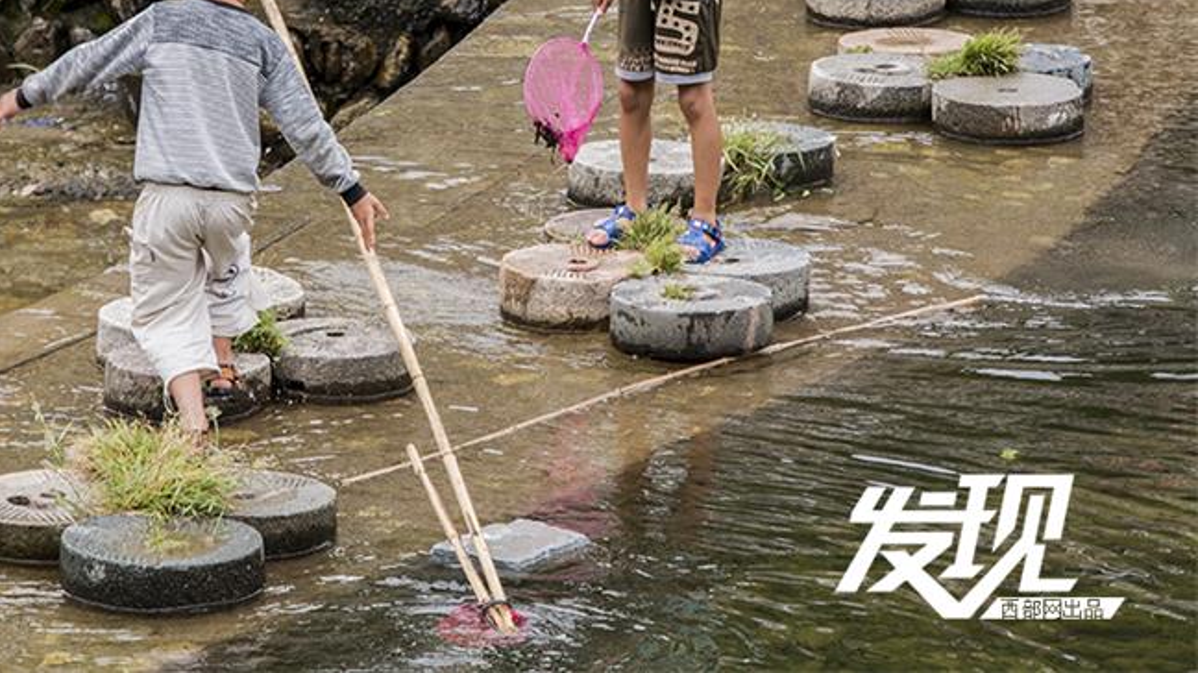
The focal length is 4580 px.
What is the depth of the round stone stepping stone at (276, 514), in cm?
996.6
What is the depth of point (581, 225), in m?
13.914
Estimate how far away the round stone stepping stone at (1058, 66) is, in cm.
1635.1
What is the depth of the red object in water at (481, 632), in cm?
911.8
